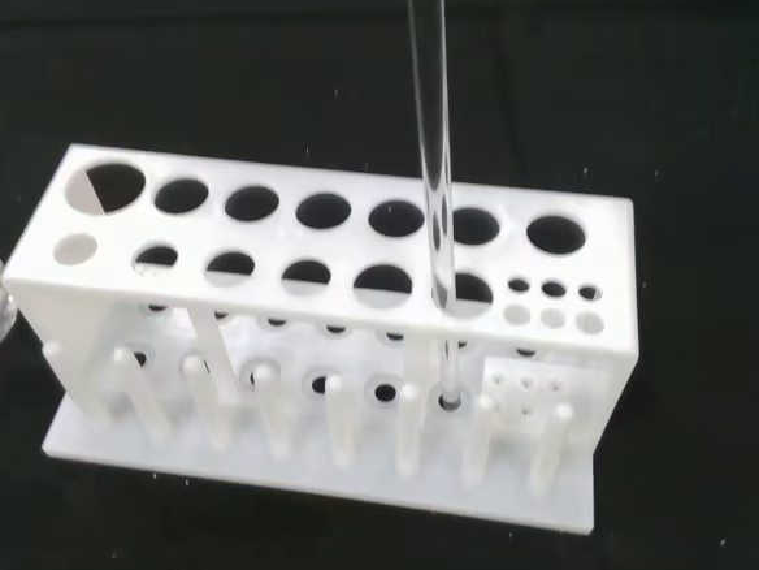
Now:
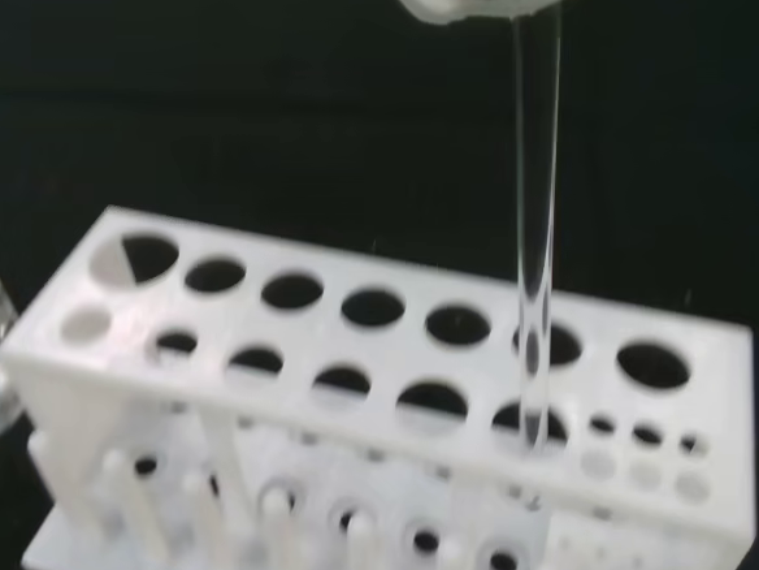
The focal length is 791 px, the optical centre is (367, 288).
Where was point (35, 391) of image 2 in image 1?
[37, 308]
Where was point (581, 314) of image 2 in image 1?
[497, 199]
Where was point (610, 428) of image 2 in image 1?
[524, 288]
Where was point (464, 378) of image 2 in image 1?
[406, 261]
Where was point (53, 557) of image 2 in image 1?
[70, 441]
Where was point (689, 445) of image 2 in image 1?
[586, 293]
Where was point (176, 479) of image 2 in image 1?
[165, 368]
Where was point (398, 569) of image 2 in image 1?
[364, 417]
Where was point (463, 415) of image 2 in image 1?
[408, 291]
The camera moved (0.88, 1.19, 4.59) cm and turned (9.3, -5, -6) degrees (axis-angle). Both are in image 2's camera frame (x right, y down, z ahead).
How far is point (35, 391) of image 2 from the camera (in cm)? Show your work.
Same point in image 1: (37, 308)
Lens distortion: small
Corrected for the turn = (37, 308) rotated by (-9.3, 5, 6) degrees = (105, 405)
Disparity in x = 105 - 35 = 70 px
Pixels from centre = 105 - 367 = -262 px
Depth = (focal length × move right - pixels from centre × move ahead) / disparity = (791 × 0.88 - (-262) × 4.59) / 70 = (696.08 - (-1202.58)) / 70 = 1898.66 / 70 = 27.1 cm
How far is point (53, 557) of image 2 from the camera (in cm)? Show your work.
Same point in image 1: (70, 441)
Lens distortion: small
Corrected for the turn = (70, 441) rotated by (-9.3, 5, 6) degrees = (115, 543)
Disparity in x = 115 - 53 = 62 px
Pixels from centre = 115 - 367 = -252 px
Depth = (focal length × move right - pixels from centre × move ahead) / disparity = (791 × 0.88 - (-252) × 4.59) / 62 = (696.08 - (-1156.68)) / 62 = 1852.76 / 62 = 29.9 cm
